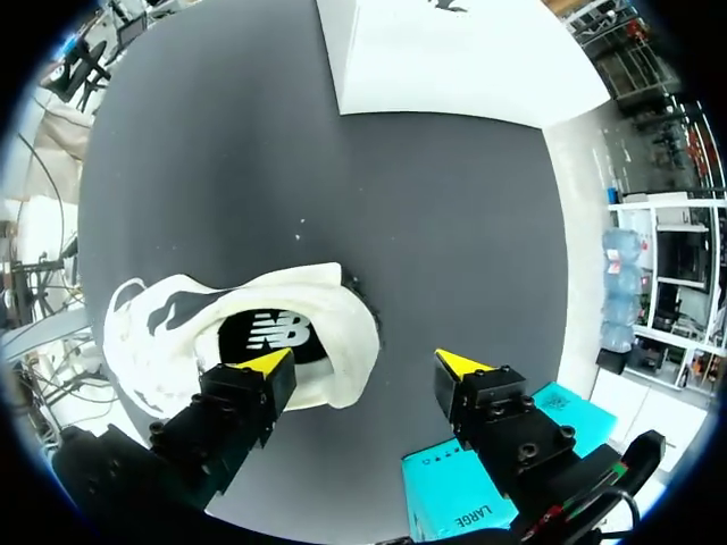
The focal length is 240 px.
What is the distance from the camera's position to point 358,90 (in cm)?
16.1

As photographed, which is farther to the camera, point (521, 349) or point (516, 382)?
point (521, 349)

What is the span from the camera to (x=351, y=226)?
0.694 feet

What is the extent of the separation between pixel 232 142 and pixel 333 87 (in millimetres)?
117

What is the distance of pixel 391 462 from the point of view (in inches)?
9.43

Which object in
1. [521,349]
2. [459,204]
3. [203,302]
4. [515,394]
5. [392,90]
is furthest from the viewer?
[521,349]

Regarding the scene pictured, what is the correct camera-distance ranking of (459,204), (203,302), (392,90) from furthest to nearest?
(459,204) > (203,302) > (392,90)

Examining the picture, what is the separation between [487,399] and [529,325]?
262 millimetres

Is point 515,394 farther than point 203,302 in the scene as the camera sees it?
No

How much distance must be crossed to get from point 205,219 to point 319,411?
0.732 ft

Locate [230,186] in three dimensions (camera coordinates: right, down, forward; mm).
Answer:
(-125, -75, 189)

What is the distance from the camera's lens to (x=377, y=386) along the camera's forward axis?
0.226 m

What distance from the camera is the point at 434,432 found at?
24.6 centimetres

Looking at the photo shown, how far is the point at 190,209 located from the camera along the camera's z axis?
182 millimetres

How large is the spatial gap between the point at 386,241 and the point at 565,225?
28.5 centimetres

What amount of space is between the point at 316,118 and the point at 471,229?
7.64 inches

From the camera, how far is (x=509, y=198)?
24.1 centimetres

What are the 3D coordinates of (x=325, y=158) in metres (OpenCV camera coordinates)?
(-0.037, -0.101, 0.203)

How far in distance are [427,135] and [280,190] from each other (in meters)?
0.158

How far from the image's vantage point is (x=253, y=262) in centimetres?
19.8

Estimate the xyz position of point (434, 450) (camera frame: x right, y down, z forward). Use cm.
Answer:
(9.1, 24.0, 24.0)

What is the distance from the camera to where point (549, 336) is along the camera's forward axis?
0.270 m

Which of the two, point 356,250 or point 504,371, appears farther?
point 356,250
